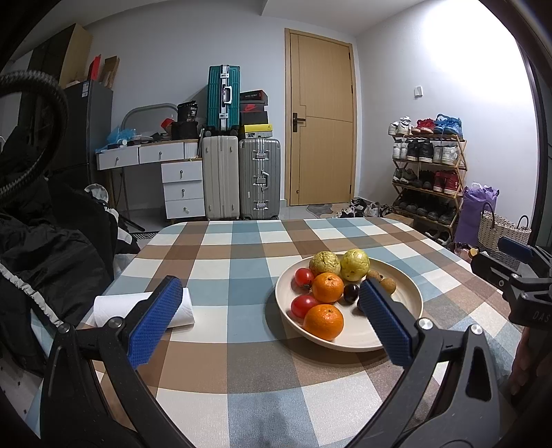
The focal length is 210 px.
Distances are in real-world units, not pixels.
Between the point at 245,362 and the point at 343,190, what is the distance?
8.797 feet

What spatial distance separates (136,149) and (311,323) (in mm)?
1814

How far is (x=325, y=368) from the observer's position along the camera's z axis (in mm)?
161

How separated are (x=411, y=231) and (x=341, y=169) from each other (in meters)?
2.177

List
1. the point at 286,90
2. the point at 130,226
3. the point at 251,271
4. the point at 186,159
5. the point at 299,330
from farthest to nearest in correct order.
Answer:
the point at 286,90
the point at 130,226
the point at 186,159
the point at 251,271
the point at 299,330

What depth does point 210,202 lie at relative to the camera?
1.752 metres

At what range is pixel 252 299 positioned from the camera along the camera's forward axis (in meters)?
0.270

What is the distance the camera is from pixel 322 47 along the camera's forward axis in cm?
196.4

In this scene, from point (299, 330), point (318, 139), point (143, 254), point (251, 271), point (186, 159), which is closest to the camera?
point (299, 330)

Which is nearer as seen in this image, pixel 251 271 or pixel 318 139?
pixel 251 271

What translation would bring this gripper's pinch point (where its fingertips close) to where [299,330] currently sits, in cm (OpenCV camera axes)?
(2.9, 7.8, 5.6)

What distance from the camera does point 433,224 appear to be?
1299 millimetres

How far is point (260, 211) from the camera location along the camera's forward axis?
1.851m

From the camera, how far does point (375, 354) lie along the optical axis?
0.168 m

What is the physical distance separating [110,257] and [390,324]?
68.9 centimetres

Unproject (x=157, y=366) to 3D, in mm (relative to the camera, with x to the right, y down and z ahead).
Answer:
(-111, 149, 149)

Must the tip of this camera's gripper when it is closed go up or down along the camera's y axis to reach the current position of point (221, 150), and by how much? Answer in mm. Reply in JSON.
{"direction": "up", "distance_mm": 566}

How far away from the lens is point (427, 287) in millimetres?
264

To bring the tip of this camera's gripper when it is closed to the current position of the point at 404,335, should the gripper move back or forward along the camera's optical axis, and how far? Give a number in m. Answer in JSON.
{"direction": "back", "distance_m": 0.072}

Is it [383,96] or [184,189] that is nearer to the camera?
[184,189]

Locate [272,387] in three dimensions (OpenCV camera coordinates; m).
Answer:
(0.002, 0.152, 0.143)

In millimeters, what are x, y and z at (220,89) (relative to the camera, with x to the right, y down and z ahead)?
(-414, -1061, 1514)

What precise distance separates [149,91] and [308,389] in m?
2.530

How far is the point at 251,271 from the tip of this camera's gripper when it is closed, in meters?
0.220

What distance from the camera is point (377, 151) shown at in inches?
86.00

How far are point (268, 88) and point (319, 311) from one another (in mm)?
2359

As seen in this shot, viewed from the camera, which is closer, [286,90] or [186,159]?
[186,159]
